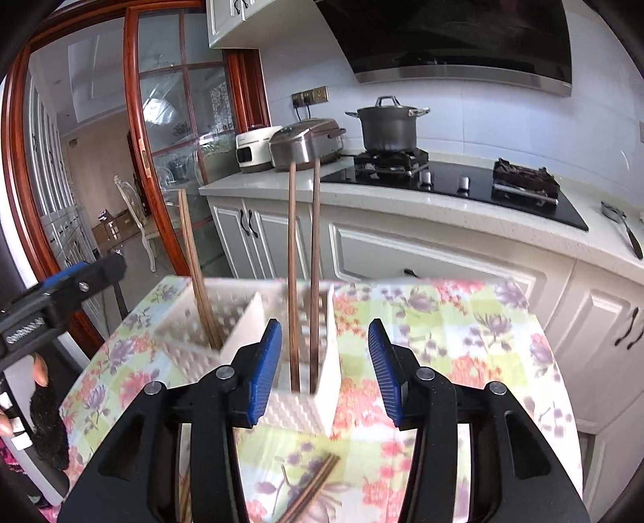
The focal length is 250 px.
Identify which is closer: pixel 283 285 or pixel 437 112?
pixel 283 285

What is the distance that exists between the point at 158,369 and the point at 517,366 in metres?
0.53

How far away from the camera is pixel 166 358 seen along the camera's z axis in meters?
0.33

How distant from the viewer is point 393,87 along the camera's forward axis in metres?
0.86

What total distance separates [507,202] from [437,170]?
13.01 inches

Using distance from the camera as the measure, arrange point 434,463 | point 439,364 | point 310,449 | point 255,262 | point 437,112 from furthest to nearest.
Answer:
point 255,262 > point 437,112 > point 439,364 > point 310,449 > point 434,463

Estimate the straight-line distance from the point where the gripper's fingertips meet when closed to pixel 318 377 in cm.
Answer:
6.4

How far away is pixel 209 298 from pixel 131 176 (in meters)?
6.08

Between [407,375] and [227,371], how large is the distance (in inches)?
2.48

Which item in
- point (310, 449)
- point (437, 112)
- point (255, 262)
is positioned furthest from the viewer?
point (255, 262)

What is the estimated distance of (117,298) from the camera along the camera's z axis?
1.88m

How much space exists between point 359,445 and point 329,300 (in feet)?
0.53

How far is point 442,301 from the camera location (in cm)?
37.0

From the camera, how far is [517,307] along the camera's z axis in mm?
321

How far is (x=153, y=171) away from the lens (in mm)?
1018

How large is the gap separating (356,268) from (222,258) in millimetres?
1152

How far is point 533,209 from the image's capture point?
0.41 metres

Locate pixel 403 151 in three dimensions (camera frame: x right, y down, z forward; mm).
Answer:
(256, -369, 708)

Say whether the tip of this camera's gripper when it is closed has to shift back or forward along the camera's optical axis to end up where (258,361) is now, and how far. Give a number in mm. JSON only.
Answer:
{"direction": "back", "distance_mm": 44}

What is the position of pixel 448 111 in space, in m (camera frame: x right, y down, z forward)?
(0.514, -0.637, 0.781)

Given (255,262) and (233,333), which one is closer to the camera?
(233,333)

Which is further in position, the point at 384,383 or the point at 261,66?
the point at 261,66

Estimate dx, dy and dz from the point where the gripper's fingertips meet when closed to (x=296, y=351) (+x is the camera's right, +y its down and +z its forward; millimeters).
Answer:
(-25, 38, 78)

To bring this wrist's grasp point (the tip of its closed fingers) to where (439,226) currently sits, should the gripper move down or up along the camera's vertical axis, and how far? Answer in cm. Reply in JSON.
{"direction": "up", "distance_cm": 12.6}

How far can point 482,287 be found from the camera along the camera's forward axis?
38.1 centimetres

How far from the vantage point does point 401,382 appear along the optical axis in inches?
2.91

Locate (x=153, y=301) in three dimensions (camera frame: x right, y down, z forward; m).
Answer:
(-0.395, 0.083, 0.474)
